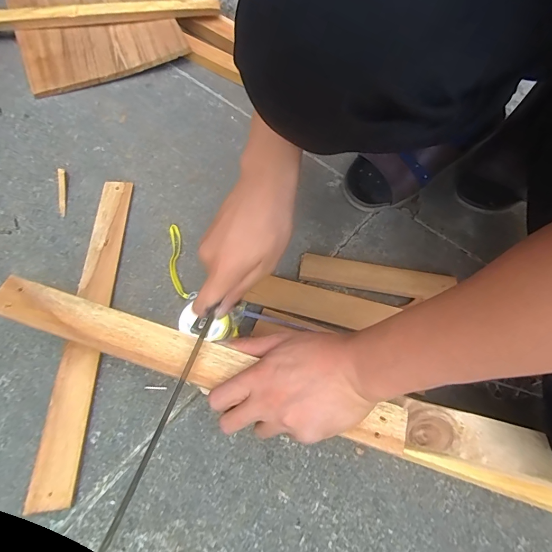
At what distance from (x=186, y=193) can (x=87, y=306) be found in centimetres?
24.9

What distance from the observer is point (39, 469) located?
34.3cm

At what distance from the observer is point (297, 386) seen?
28.9cm

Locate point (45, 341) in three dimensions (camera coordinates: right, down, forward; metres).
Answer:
(-0.271, 0.077, 0.421)

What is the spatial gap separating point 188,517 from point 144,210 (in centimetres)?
38.3

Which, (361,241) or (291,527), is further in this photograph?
(361,241)

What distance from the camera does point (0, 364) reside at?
0.407 m

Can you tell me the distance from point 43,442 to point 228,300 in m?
0.238

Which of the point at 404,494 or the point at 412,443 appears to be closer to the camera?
the point at 412,443

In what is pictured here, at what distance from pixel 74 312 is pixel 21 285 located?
0.219 ft

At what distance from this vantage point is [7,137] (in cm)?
58.1

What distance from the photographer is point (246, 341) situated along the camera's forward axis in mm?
334

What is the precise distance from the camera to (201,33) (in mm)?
710

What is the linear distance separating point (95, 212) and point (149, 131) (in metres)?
0.181

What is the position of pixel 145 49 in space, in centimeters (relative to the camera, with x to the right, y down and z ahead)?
(-24.5, -42.2, 67.0)

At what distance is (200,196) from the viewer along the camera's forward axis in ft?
1.750

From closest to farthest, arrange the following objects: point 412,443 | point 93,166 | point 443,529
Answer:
point 412,443 < point 443,529 < point 93,166

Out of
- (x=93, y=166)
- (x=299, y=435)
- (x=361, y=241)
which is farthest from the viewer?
(x=93, y=166)

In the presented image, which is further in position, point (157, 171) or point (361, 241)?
point (157, 171)

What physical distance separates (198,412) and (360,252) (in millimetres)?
290

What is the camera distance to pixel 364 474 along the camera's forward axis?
364mm

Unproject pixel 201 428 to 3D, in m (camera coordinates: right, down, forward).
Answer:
(-0.079, 0.160, 0.377)

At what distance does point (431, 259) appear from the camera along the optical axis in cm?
50.0
